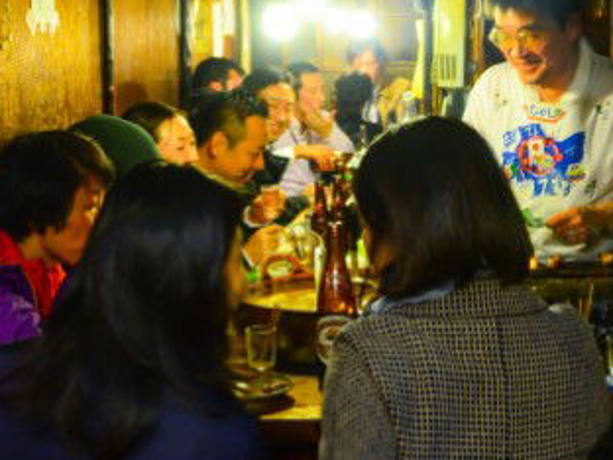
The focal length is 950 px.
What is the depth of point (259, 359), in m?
3.828
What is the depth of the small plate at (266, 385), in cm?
370.1
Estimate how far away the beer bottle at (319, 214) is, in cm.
480.5
